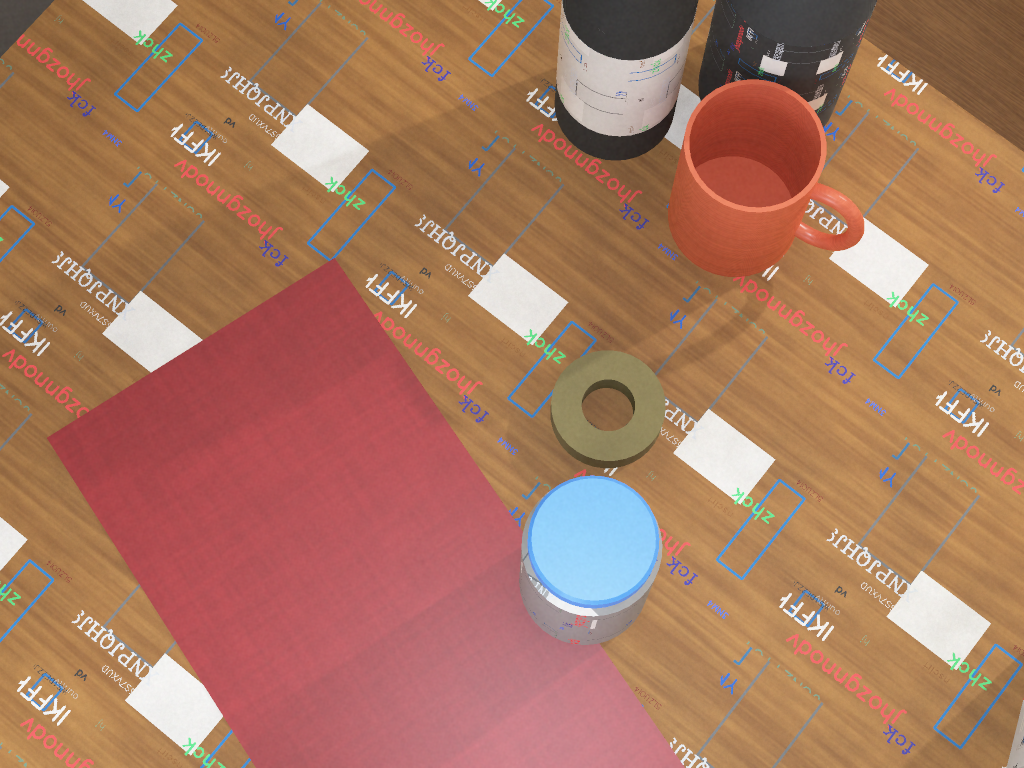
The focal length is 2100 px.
The jar seen at column 588, row 559 lies at roughly 3.7 ft from the camera.
The 3D distance between the jar seen at column 588, row 559 and the mug seen at column 752, row 167 comes to 1.0 ft.
The camera is separated from the mug seen at column 752, row 167 by 4.3 ft.
Looking through the camera, the point at column 641, row 428 is about 4.1 ft away.
From the look of it, the point at column 282, row 321 is 4.2 ft from the camera.
